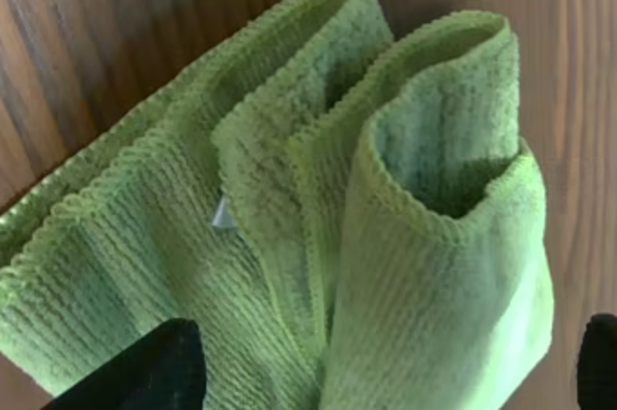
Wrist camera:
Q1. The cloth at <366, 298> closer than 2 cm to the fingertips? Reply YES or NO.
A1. NO.

